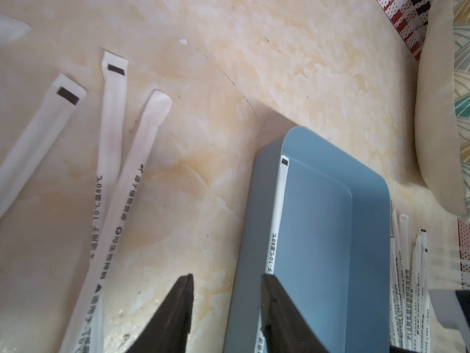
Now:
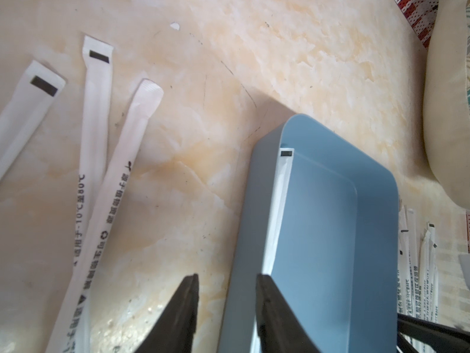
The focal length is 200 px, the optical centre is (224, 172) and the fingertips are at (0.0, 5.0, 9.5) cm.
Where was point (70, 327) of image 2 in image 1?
[88, 312]
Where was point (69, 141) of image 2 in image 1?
[88, 145]
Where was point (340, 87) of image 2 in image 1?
[335, 97]
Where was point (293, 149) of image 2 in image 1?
[291, 156]
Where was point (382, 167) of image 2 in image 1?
[375, 174]
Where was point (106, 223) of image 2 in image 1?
[121, 220]
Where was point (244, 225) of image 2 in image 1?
[248, 226]
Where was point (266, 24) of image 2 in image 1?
[266, 39]
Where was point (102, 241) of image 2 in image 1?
[117, 236]
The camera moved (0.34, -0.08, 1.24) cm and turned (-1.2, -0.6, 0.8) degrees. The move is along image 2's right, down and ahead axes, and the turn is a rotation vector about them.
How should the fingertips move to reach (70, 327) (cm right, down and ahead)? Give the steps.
Match in image 1: (88, 312)
Lens distortion: small
Without the rotation = (88, 312) rotated by (1.2, 0.6, -0.8) degrees = (95, 307)
Parallax in x = 95 − 70 = 25 px
Pixels from centre = 95 − 224 = -129 px
Depth = (focal length × move right − pixels from centre × move ahead) ÷ parallax = (200 × 0.34 − (-129) × 1.24) ÷ 25 = (68 − (-159.96)) ÷ 25 = 227.96 ÷ 25 = 9.1 cm
Right of the camera ≈ -7.1 cm
Down from the camera ≈ 6.6 cm
From the fingertips = (right, down, depth) − fingertips = (-7.1, 6.6, 9.1) − (0.0, 5.0, 9.5) = (-7.1, 1.6, -0.4) cm
Between the fingers? no
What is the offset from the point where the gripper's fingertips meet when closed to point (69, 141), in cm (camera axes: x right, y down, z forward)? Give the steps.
Match in image 1: (88, 145)
Lens distortion: small
Without the rotation = (88, 145) rotated by (1.2, 0.6, -0.8) degrees = (90, 143)
Parallax in x = 90 − 69 = 21 px
Pixels from centre = 90 − 224 = -134 px
Depth = (focal length × move right − pixels from centre × move ahead) ÷ parallax = (200 × 0.34 − (-134) × 1.24) ÷ 21 = (68 − (-166.16)) ÷ 21 = 234.16 ÷ 21 = 11.2 cm
Right of the camera = (x − centre x) × depth ÷ focal length = (69 − 224) × 11.2 ÷ 200 = -8.7 cm
Down from the camera = (y − centre y) × depth ÷ focal length = (141 − 172) × 11.2 ÷ 200 = -1.7 cm
From the fingertips = (right, down, depth) − fingertips = (-8.7, -1.7, 11.2) − (0.0, 5.0, 9.5) = (-8.7, -6.7, 1.7) cm
Between the fingers? no
